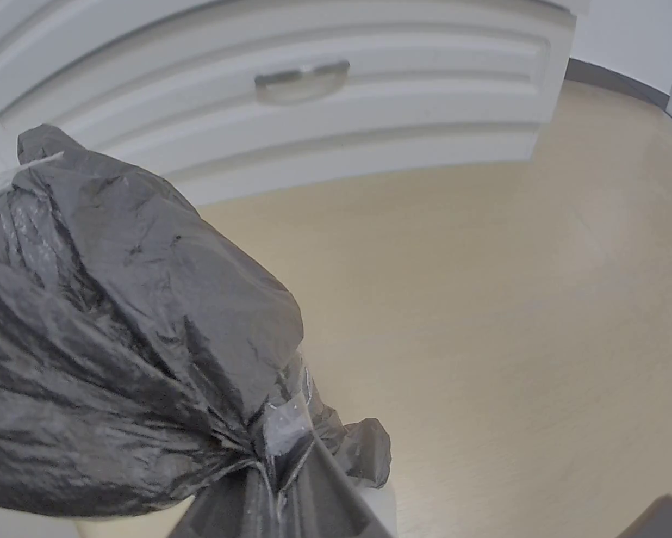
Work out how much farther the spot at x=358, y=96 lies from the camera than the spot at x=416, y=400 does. Roughly 7.9 centimetres
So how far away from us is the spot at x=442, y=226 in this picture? Roughly 37.3 centimetres
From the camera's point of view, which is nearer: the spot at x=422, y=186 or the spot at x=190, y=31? The spot at x=190, y=31
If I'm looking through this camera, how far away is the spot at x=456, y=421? Roughly 23.2 centimetres
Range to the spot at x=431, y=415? Roughly 23.6 centimetres
